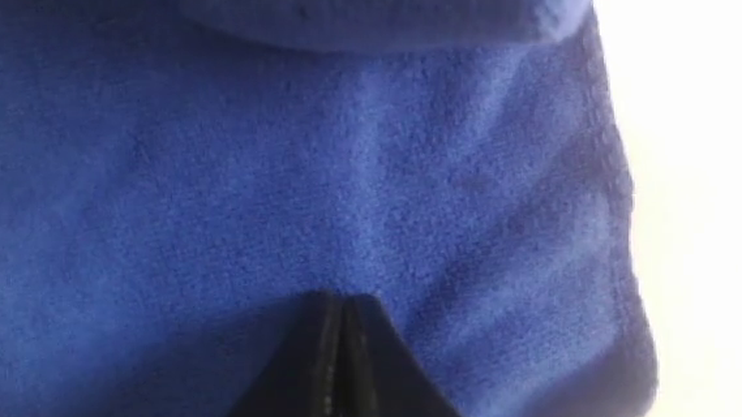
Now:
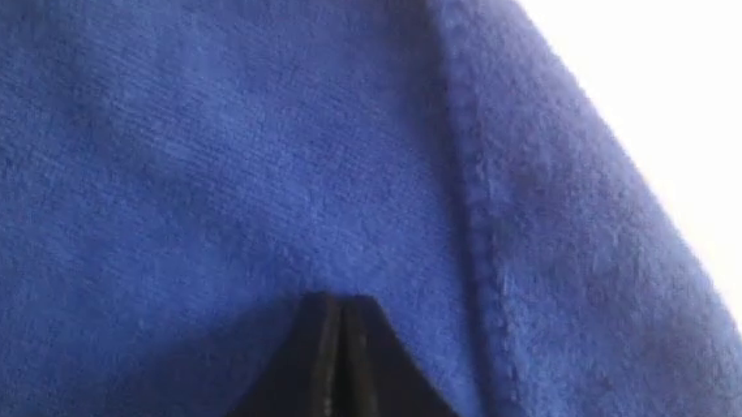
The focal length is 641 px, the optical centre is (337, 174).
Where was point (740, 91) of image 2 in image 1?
out of view
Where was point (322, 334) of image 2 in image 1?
on the gripper
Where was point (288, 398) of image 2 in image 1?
on the gripper
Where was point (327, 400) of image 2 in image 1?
on the gripper
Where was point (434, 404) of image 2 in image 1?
on the gripper
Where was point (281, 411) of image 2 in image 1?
on the gripper
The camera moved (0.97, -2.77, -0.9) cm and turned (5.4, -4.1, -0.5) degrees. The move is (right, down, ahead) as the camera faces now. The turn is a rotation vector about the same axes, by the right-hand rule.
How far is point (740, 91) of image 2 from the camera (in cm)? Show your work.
Match in image 1: out of view, so can't triangulate
Depth by eye ~ 13.7 cm
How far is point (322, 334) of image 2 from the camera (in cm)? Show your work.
Match in image 1: it moves with the camera, so can't triangulate
Depth by eye ~ 9.8 cm
